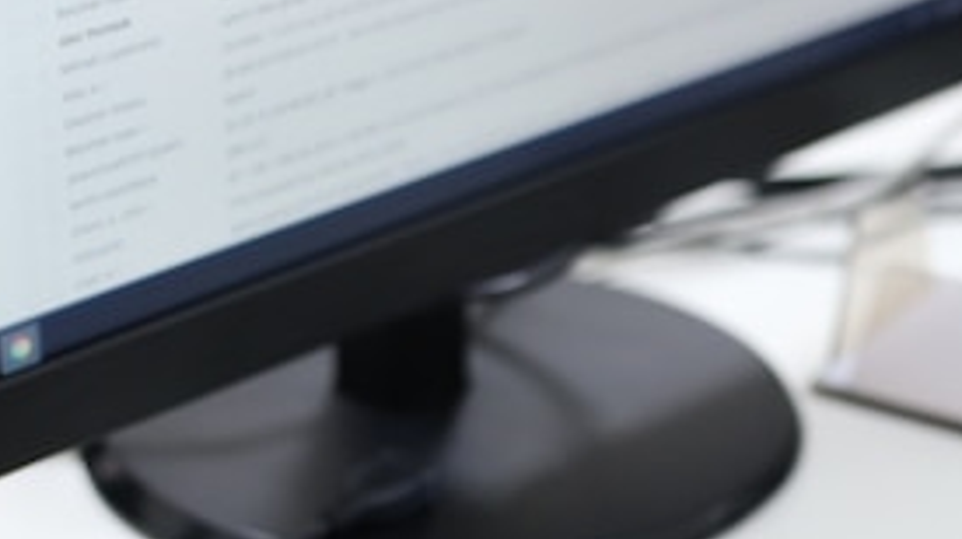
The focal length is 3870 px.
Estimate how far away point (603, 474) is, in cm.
109.9
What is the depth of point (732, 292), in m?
1.239
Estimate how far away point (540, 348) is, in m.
1.165
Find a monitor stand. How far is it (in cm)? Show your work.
Pixel: (470, 449)
Endpoints: (99, 484), (792, 414)
Apparent size = sqrt((792 - 99)^2 + (484 - 414)^2) = 697 px
Physical size ≈ 19.8 cm
Depth = focal length * physical size / apparent size = 3870 * 19.8 / 697 = 109.9 cm
